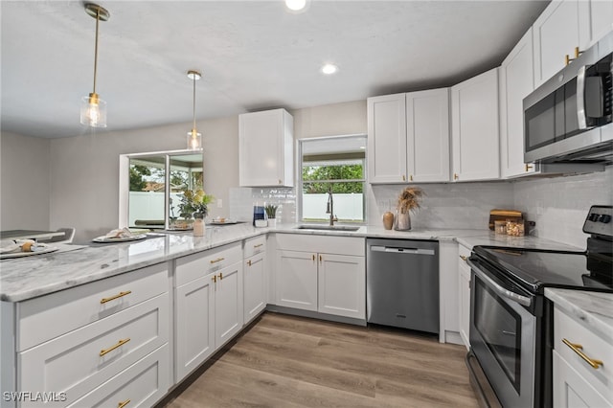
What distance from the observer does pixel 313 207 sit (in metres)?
3.51

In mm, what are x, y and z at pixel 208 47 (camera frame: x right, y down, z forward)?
(-786, -1253, 2092)

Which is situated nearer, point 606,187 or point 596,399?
point 596,399

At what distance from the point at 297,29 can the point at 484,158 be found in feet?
6.22

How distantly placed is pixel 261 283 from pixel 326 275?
67cm

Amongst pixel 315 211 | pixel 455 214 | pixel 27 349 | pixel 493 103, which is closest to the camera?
pixel 27 349

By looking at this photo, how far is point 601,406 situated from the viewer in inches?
27.9

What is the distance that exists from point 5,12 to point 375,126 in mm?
2946

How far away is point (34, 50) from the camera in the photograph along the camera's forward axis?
2.11 metres

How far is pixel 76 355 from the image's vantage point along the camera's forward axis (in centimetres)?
107

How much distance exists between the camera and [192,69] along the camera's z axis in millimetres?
2451

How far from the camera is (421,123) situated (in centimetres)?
265

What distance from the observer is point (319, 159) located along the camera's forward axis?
3.49 m

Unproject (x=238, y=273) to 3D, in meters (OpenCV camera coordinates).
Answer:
(-0.59, 0.60, 2.27)

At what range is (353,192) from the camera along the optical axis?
10.9 ft

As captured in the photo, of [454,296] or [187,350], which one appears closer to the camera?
[187,350]

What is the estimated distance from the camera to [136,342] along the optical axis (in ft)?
4.40

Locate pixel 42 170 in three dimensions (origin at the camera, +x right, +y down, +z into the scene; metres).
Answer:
(-4.94, -0.62, 4.89)

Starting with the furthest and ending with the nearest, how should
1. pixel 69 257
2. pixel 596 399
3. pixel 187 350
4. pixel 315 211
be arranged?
1. pixel 315 211
2. pixel 187 350
3. pixel 69 257
4. pixel 596 399

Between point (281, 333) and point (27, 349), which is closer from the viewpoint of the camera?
point (27, 349)

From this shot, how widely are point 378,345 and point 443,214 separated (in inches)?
61.1

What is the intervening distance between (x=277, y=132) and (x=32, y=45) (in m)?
2.16

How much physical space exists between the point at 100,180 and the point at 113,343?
15.0 feet
